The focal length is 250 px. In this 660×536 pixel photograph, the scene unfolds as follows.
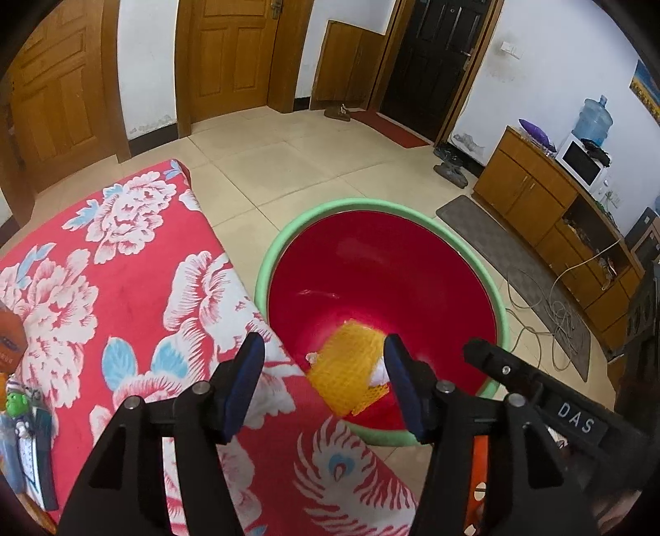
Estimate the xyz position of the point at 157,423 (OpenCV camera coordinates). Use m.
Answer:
(-0.055, 0.049, 0.058)

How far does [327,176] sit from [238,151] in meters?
0.56

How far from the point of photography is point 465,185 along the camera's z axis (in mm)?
1559

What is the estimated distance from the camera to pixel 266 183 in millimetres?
1140

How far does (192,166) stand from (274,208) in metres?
0.59

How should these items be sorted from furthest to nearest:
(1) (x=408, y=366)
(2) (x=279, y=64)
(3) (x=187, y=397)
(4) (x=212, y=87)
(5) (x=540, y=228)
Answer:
(2) (x=279, y=64) → (4) (x=212, y=87) → (5) (x=540, y=228) → (1) (x=408, y=366) → (3) (x=187, y=397)

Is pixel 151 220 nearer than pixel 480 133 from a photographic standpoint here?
Yes

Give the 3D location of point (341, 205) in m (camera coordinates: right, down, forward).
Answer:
(0.015, -0.071, 0.258)

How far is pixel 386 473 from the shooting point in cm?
11.4

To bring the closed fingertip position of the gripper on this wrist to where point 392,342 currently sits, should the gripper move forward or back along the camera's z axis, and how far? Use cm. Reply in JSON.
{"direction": "back", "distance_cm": 2.0}

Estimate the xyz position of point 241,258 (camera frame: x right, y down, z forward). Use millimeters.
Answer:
(-300, -51, 858)

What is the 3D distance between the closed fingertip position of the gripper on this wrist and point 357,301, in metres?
0.28

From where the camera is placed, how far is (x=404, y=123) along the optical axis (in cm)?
216.9

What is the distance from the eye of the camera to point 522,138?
980 millimetres

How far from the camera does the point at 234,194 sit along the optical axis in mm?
1058

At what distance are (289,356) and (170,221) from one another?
16.4 cm

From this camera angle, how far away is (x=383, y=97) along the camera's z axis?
2.16 metres

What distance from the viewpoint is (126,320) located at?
0.14m

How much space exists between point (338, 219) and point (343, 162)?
127.9cm

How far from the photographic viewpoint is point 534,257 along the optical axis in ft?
4.10

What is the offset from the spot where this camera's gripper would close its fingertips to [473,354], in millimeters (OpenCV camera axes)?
(94, 18, 7)

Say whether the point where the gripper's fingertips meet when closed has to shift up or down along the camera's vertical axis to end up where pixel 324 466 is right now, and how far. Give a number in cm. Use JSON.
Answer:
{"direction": "down", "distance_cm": 7.5}

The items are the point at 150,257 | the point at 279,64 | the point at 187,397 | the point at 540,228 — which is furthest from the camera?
the point at 279,64

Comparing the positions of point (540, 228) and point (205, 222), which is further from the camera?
point (540, 228)

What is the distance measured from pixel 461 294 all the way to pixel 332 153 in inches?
55.29

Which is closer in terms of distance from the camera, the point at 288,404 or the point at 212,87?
the point at 288,404

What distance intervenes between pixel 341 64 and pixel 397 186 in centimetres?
138.9
